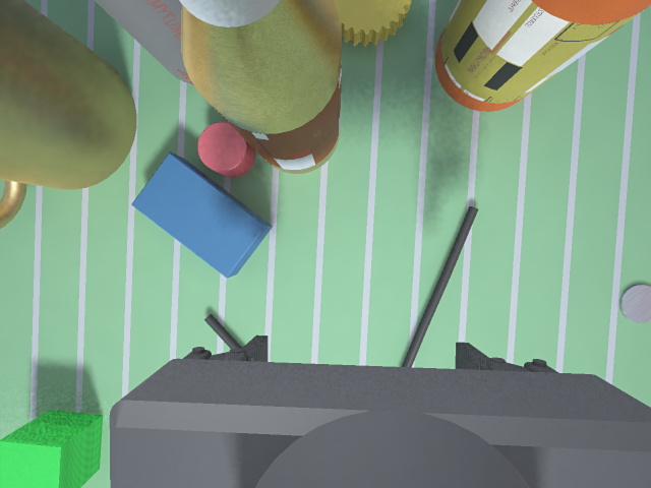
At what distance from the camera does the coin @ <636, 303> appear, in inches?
8.7 in
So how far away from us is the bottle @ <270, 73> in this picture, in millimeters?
105 mm
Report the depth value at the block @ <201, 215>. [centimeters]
20.8 cm
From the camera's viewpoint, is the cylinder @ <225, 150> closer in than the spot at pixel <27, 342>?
yep
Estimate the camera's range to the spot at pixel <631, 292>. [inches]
8.7 in
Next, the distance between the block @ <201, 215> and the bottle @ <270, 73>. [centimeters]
12.2 cm
